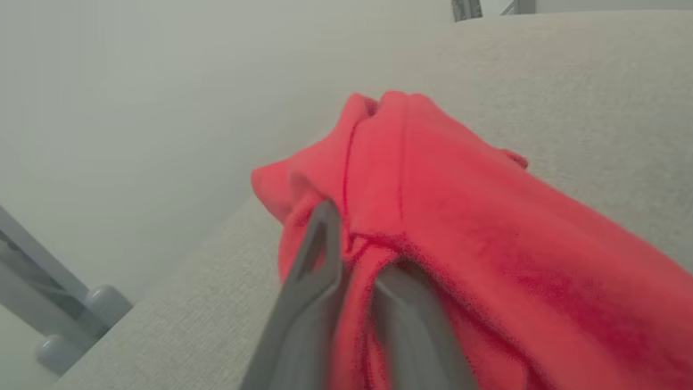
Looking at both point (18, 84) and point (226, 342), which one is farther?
point (18, 84)

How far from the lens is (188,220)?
671 mm

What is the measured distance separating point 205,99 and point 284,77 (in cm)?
14.8

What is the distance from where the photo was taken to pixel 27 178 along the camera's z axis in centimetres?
50.8

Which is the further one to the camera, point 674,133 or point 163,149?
point 163,149

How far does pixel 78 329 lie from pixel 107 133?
26.1 cm

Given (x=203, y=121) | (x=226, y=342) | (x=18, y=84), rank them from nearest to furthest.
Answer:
(x=226, y=342) < (x=18, y=84) < (x=203, y=121)

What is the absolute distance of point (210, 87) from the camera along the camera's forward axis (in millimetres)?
642

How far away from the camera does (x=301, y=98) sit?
2.519 ft

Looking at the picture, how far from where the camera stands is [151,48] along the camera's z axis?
0.569 metres

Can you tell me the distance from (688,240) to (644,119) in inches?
5.67

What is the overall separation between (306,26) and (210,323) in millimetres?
566

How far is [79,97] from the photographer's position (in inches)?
20.70

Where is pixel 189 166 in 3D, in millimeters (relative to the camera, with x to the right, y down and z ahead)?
(-229, -43, 651)

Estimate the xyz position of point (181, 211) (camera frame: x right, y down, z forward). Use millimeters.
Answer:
(-243, 23, 658)

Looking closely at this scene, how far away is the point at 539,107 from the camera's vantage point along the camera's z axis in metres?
0.425

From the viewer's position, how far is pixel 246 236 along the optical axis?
0.391m
